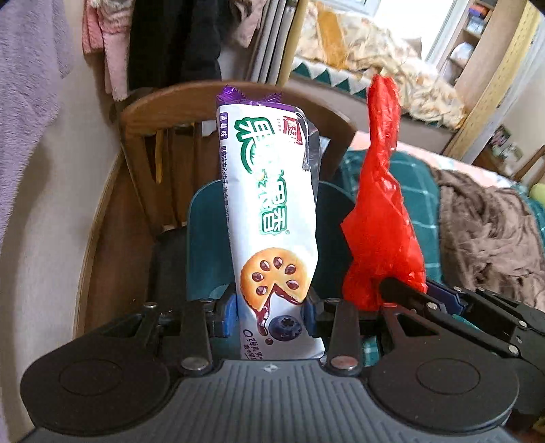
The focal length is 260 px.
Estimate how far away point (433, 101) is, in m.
1.369
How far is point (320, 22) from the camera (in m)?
1.195
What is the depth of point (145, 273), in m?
0.929
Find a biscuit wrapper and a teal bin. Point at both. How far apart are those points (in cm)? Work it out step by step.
Biscuit wrapper: at (264, 137), depth ≈ 10.5 cm
Teal bin: at (332, 268), depth ≈ 39.4 cm
Offset in the image plane ≈ 14.4 cm
Depth offset = 39.4 - 10.5 = 28.9 cm
Straight-line distance = sqrt(offset in the image plane^2 + depth offset^2) = sqrt(14.4^2 + 28.9^2) = 32.3 cm
